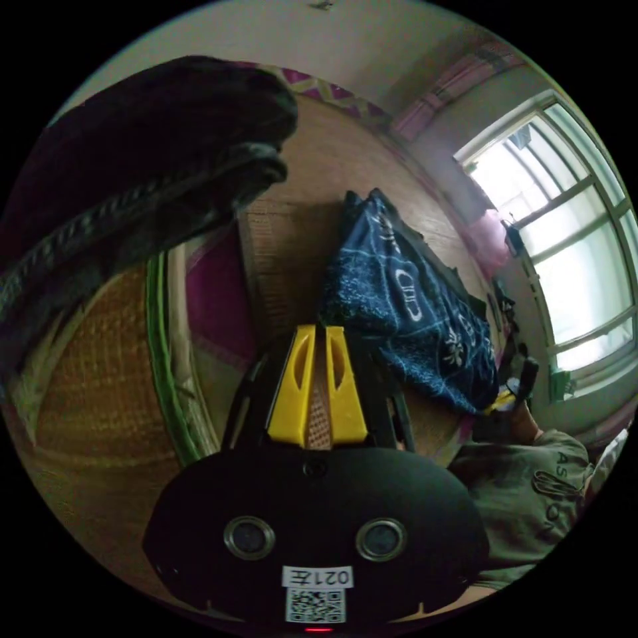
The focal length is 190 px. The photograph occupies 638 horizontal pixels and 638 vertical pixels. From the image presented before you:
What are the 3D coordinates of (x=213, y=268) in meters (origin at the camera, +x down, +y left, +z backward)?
(-0.075, 0.148, -0.222)

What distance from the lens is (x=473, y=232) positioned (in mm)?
1005

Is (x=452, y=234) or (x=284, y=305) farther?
(x=452, y=234)

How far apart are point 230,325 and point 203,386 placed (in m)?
0.081

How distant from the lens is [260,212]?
0.907 feet

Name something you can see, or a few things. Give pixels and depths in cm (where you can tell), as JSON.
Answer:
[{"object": "dark garment", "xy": [133, 173]}, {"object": "bright window", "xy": [571, 266]}, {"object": "woven mat", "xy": [292, 232], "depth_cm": 29.9}]

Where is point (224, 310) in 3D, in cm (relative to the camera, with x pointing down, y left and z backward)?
(-1.8, 12.4, -21.9)

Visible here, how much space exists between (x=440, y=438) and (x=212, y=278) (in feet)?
1.760

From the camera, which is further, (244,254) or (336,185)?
(336,185)

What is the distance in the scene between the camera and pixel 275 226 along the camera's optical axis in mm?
284

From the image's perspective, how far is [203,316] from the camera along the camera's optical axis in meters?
0.205

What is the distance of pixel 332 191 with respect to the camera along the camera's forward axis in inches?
15.89

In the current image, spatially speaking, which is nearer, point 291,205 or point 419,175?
point 291,205

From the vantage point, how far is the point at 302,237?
0.304 m

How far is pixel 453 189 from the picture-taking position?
1.307 m

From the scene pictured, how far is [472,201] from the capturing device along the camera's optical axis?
3.977ft

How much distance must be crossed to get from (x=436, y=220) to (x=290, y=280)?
92.7 cm

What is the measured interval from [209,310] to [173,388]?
0.104 m
